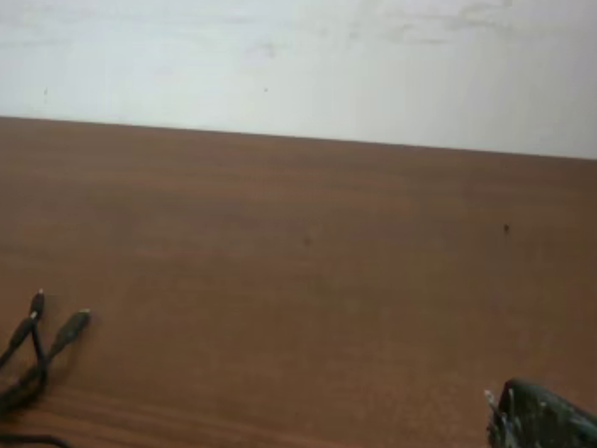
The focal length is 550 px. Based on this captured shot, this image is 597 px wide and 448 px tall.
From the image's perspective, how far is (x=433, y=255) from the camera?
44.3 cm

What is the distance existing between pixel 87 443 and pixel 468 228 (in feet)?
1.115

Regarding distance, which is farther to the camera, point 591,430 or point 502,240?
point 502,240

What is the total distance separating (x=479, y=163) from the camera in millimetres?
592

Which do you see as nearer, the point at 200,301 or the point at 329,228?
the point at 200,301

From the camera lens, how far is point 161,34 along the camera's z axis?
579 mm

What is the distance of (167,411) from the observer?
11.66 inches

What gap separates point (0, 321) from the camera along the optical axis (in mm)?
342

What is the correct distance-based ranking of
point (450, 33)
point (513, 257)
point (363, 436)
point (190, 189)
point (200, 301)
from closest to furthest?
point (363, 436), point (200, 301), point (513, 257), point (190, 189), point (450, 33)

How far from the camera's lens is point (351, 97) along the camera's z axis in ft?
1.977

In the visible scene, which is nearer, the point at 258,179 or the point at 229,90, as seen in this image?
the point at 258,179

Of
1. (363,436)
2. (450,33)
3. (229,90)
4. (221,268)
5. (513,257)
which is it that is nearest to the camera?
(363,436)

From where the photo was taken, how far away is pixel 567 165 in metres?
0.599

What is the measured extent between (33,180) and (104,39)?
7.33 inches

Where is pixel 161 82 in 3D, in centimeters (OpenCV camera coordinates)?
(-15.5, -16.1, 60.7)

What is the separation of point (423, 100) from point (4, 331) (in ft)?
1.512

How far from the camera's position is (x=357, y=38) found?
0.571 meters

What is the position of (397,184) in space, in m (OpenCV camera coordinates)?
(0.094, -0.039, 0.543)

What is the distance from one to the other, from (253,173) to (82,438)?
1.043 feet

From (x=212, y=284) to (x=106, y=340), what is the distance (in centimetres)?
8.6

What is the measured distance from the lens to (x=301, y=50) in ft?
1.903

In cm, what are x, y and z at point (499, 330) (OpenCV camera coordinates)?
(12.8, 6.8, 37.3)

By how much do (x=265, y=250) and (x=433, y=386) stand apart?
16.2 cm
